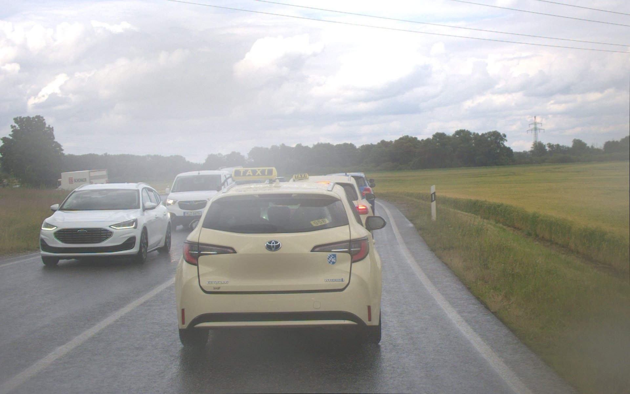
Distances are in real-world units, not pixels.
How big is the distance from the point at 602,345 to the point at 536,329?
37.7 inches

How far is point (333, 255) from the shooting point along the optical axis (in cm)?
883

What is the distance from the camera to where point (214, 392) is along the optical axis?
26.4 ft

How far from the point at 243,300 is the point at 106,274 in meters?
9.41

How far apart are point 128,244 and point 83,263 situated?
90cm

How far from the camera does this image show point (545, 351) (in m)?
9.75

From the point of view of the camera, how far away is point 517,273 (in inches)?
612

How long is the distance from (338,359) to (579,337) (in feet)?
8.36

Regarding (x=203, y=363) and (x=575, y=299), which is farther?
(x=575, y=299)

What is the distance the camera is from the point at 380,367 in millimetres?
8885

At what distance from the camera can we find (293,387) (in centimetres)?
814

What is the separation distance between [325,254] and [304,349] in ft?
3.31

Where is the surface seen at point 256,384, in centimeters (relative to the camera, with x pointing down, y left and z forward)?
(143, 42, 846)

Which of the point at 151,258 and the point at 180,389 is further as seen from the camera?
the point at 151,258

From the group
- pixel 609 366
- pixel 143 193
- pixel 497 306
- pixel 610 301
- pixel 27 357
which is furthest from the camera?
pixel 143 193

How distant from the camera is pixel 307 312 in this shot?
8.72 metres

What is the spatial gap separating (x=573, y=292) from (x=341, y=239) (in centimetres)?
532

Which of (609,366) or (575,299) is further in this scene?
(575,299)

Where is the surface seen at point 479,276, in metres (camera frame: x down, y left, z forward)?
(1.15, -2.29, 15.51)

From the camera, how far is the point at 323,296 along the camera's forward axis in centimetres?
874

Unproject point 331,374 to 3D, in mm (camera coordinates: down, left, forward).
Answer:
(1384, -147, 8623)

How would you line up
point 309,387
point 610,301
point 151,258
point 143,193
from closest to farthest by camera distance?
point 309,387 → point 610,301 → point 151,258 → point 143,193

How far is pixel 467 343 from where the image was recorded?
395 inches
